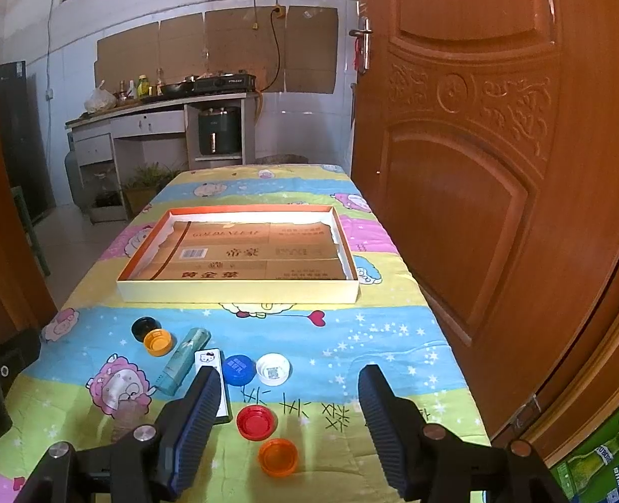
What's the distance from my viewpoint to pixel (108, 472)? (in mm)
about 51 millimetres
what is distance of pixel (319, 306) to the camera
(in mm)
about 359 millimetres
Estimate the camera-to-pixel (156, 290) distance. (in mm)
about 337 millimetres
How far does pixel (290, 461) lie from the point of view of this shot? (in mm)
about 193 millimetres
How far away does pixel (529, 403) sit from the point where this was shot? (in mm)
about 465 millimetres
